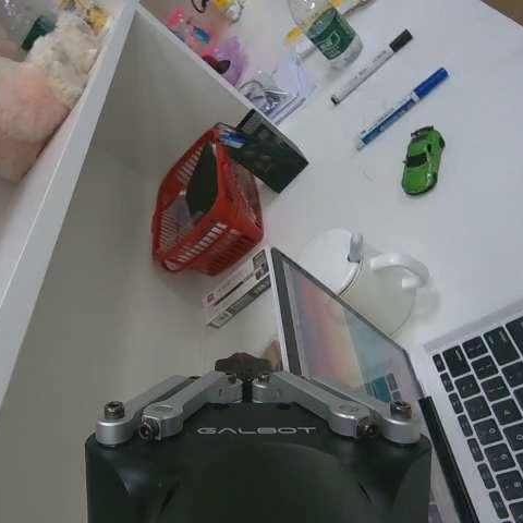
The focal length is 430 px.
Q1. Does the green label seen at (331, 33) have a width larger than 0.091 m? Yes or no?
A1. no

